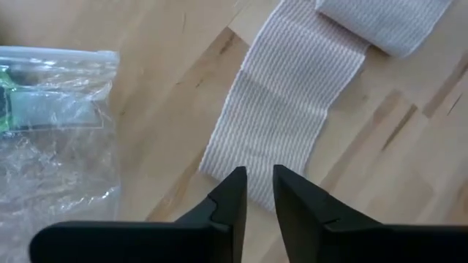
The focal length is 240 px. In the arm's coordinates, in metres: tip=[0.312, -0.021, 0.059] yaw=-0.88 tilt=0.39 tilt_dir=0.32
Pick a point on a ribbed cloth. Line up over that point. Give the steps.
Ribbed cloth: pixel (281, 117)
Spot straight below the gripper: (236, 160)
Offset right in the picture ≈ 0.034 m
Offset up in the picture ≈ 0.032 m
Picture right, in the arm's axes = (cos(yaw), sin(yaw)) = (cos(-0.88), sin(-0.88)) = (0.637, -0.771)
Picture up, in the arm's axes = (-sin(yaw), cos(yaw)) = (0.771, 0.637)
Move = offset right × picture right + offset up × picture up = 0.034 × (0.637, -0.771) + 0.032 × (0.771, 0.637) = (0.046, -0.006) m
Target = tip + move = (0.312, -0.021) + (0.046, -0.006) = (0.358, -0.027) m
Length of the move = √(0.046² + (-0.006)²) = 0.046 m
Lined up already (within 0.02 m)? 0.046 ≥ 0.02, so no
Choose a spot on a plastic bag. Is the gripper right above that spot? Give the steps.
Plastic bag: pixel (51, 109)
Spot straight below the gripper: (236, 160)
Offset right in the picture ≈ -0.119 m
Offset up in the picture ≈ 0.035 m
Picture right, in the arm's axes = (cos(yaw), sin(yaw)) = (cos(-0.88), sin(-0.88)) = (0.637, -0.771)
Picture up, in the arm's axes = (-sin(yaw), cos(yaw)) = (0.771, 0.637)
Move = offset right × picture right + offset up × picture up = -0.119 × (0.637, -0.771) + 0.035 × (0.771, 0.637) = (-0.049, 0.114) m
Target = tip + move = (0.312, -0.021) + (-0.049, 0.114) = (0.263, 0.093) m
Length of the move = √((-0.049)² + 0.114²) = 0.124 m
Lined up (within 0.02 m)? 0.124 ≥ 0.02, so no
